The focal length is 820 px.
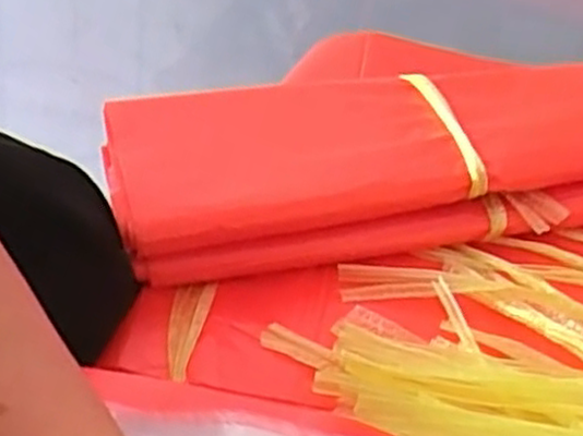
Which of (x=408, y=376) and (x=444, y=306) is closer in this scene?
(x=408, y=376)

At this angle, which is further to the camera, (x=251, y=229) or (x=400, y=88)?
(x=400, y=88)

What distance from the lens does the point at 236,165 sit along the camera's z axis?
43.0 centimetres

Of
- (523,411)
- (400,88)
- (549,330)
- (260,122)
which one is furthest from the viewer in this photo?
(400,88)

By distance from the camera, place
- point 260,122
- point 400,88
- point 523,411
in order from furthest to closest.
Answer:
point 400,88, point 260,122, point 523,411

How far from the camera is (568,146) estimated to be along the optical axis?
477 mm

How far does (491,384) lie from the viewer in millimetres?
357

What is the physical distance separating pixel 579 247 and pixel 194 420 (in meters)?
0.30

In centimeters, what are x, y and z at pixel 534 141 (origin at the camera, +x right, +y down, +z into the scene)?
(13.6, -4.3, 45.9)

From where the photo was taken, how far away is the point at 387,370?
36.3 cm

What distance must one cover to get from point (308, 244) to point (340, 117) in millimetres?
79

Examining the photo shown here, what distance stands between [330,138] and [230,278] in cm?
9.4

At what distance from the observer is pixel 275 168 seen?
43.1 cm

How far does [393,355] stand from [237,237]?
104 mm

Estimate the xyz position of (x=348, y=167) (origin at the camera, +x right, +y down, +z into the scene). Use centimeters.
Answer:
(3.1, -2.7, 44.1)

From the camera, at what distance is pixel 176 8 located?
103.4 centimetres

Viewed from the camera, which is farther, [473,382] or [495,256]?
[495,256]

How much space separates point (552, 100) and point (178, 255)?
24.6cm

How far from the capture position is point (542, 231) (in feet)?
1.52

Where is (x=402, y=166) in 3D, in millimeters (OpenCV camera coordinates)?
(60, -28, 445)

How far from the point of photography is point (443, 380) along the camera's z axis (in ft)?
1.18

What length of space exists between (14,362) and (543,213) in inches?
13.08

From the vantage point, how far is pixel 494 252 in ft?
1.51
